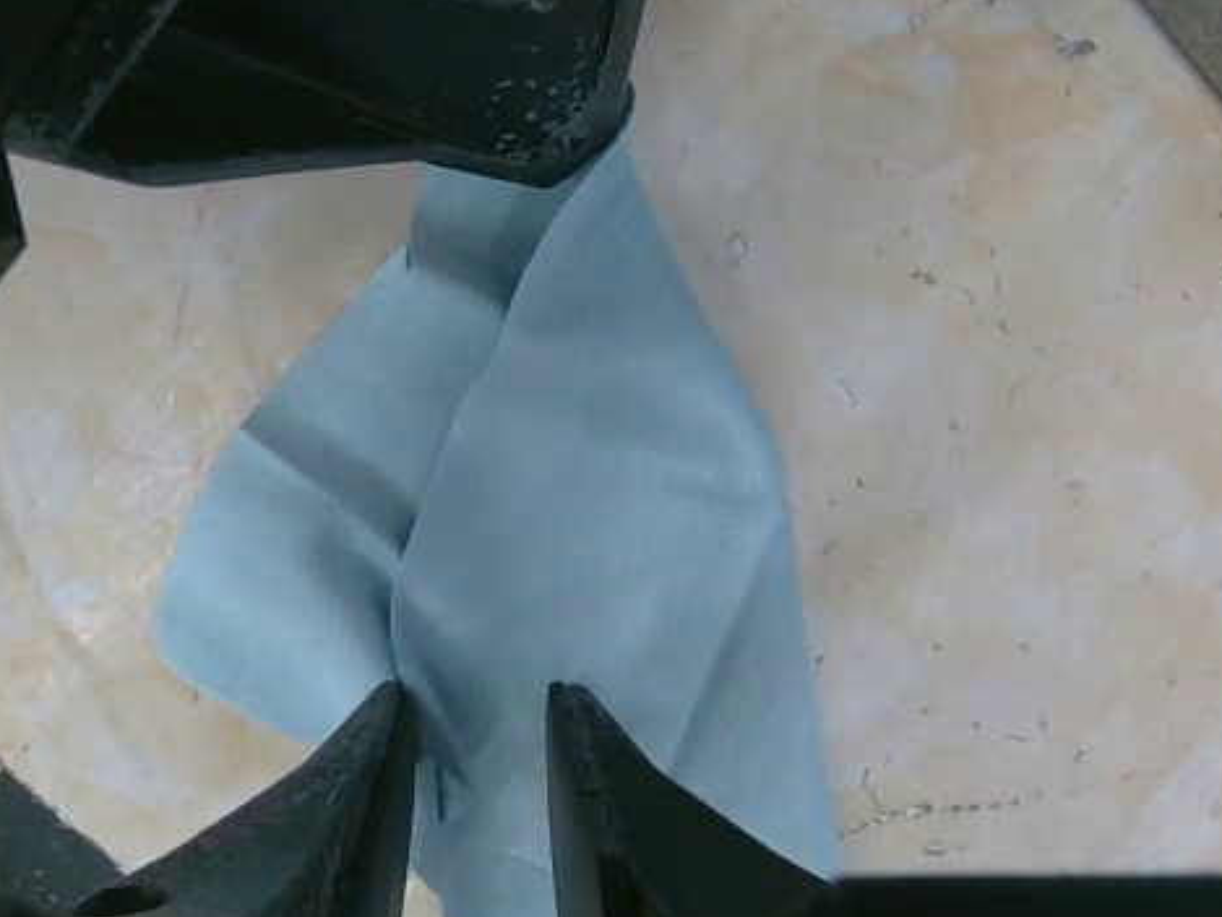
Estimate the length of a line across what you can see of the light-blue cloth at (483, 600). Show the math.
Real size ~ 8.7 cm
Edges: (255, 715), (775, 455)
Apparent size = sqrt((775 - 255)**2 + (715 - 455)**2) = 581 px
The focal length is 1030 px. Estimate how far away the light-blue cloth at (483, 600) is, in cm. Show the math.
Distance = focal length * real size / apparent size = 1030 * 8.7 / 581 = 15.4 cm
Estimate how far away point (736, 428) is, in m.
0.151
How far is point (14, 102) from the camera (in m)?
0.068
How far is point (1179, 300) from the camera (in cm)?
15.3
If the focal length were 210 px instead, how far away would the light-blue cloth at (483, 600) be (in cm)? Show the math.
Distance = focal length * real size / apparent size = 210 * 8.7 / 581 = 3.1 cm
